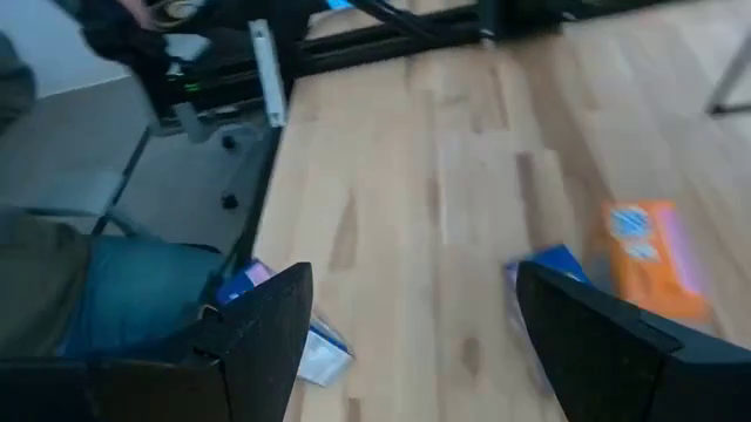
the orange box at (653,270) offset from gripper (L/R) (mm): right 145
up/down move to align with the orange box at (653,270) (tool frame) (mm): down 53
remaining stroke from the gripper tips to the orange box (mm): 96
